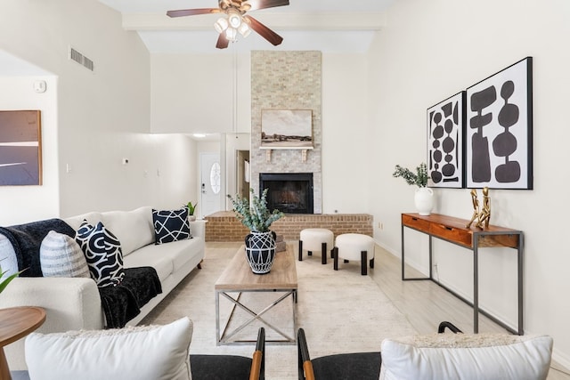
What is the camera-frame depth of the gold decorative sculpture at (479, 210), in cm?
225.8
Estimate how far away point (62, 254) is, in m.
1.748
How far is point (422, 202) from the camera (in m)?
3.090
